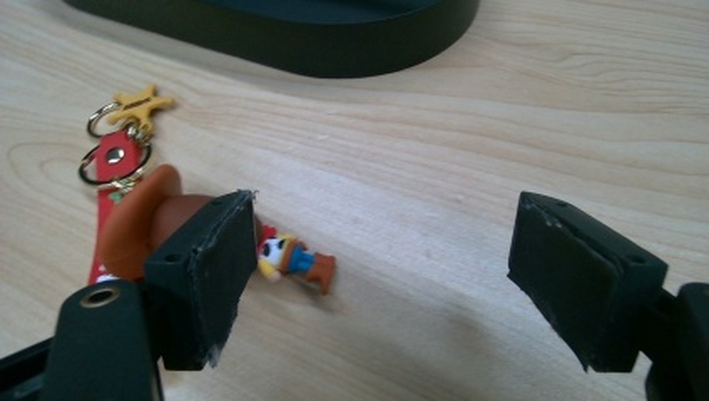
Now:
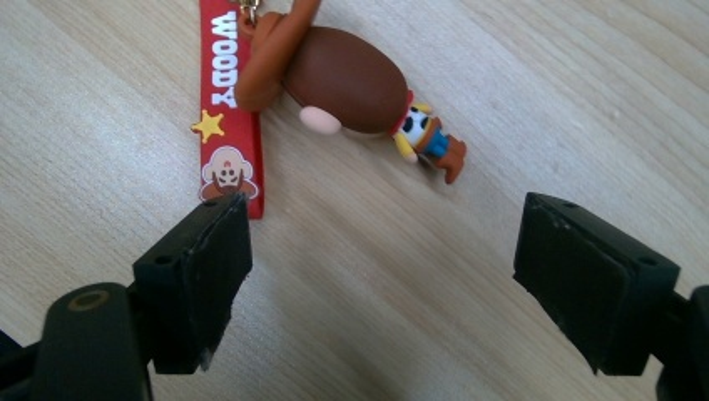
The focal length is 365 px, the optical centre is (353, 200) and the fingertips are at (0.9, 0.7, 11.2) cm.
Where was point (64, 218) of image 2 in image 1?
out of view
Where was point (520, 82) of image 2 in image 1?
[371, 198]
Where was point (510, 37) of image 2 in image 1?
[352, 170]
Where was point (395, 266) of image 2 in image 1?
out of view
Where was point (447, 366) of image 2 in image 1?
out of view
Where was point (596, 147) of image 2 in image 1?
[456, 227]
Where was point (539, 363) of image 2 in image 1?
out of view
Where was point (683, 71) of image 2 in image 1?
[495, 154]
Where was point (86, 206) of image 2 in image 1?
out of view
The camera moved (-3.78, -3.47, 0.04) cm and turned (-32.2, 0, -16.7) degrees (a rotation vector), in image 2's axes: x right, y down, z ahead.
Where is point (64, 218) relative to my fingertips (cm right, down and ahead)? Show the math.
In image 1: out of view, so can't triangulate
Depth ≈ 12.2 cm
Right of the camera = (x - centre x) · depth / focal length = (64 - 353) · 12.2 / 365 = -9.7 cm
Down from the camera = (y - centre y) · depth / focal length = (218 - 200) · 12.2 / 365 = 0.6 cm
Offset = (right, down, depth) - fingertips = (-9.7, 0.6, 12.2) - (0.9, 0.7, 11.2) = (-10.6, -0.1, 1.0) cm
Is that point where the fingertips would close? no
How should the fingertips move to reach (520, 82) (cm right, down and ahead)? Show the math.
In image 1: (371, 198)
Lens distortion: small
Corrected for the turn = (371, 198) rotated by (32.2, 0, 16.7) degrees = (408, -22)
Disparity in x = 408 - 520 = -112 px
Pixels from centre = 408 - 353 = 55 px
Depth = (focal length · move right - pixels from centre · move ahead) / disparity = (365 · (-3.78) - 55 · 0.04) / (-112) = (-1379.7 - 2.2) / (-112) = -1381.9 / (-112) = 12.3 cm
Right of the camera = (x - centre x) · depth / focal length = (520 - 353) · 12.3 / 365 = 5.6 cm
Down from the camera = (y - centre y) · depth / focal length = (82 - 200) · 12.3 / 365 = -4.0 cm
Offset = (right, down, depth) - fingertips = (5.6, -4.0, 12.3) - (0.9, 0.7, 11.2) = (4.7, -4.7, 1.1) cm
Is that point where the fingertips would close? no
